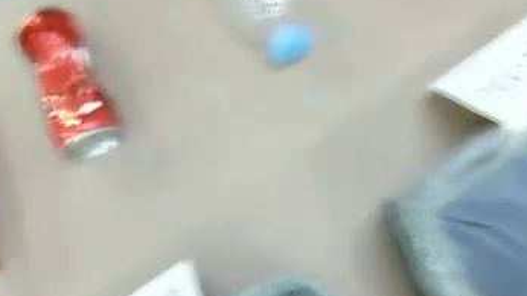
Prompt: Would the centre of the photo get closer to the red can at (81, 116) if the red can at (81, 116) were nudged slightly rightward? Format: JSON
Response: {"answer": "yes"}

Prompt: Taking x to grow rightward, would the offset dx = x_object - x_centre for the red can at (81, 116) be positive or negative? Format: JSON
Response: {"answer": "negative"}

